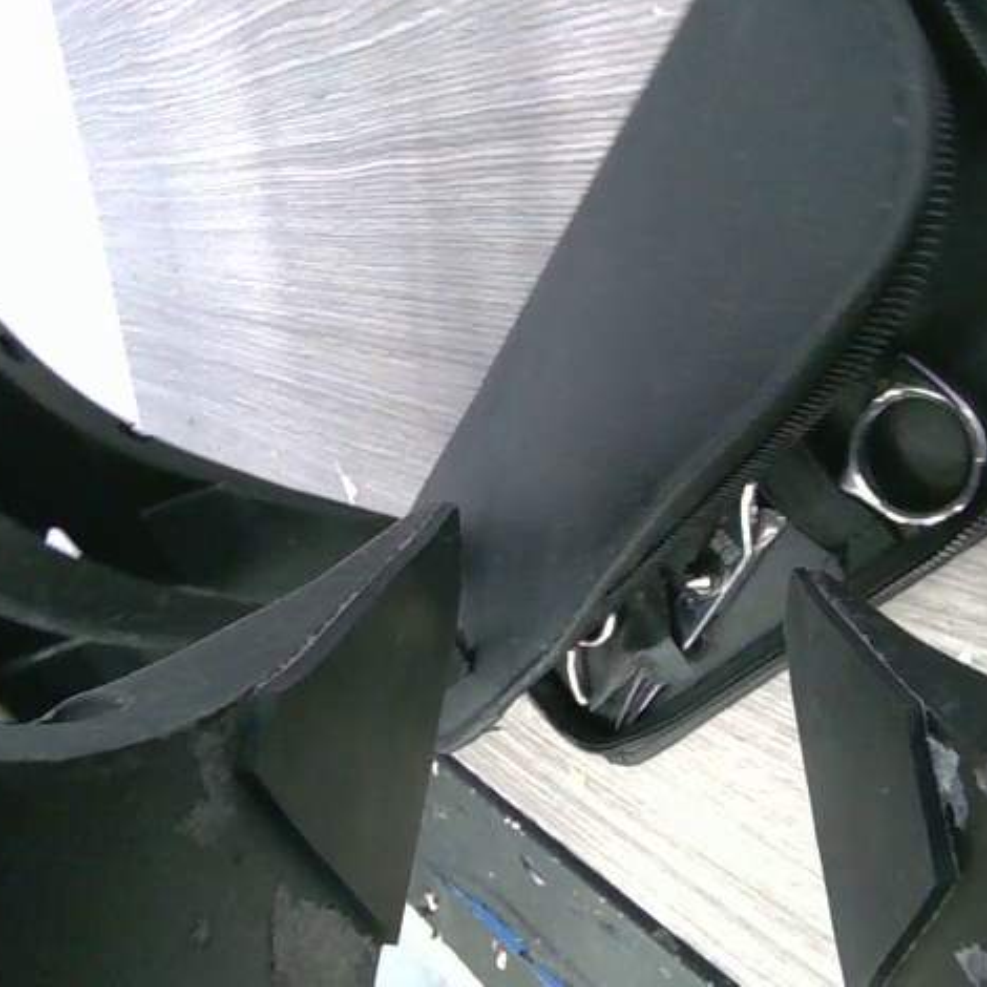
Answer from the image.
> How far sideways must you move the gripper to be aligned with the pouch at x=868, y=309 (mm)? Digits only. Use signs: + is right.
+40
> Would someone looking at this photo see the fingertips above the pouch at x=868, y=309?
no
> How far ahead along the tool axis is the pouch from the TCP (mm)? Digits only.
29
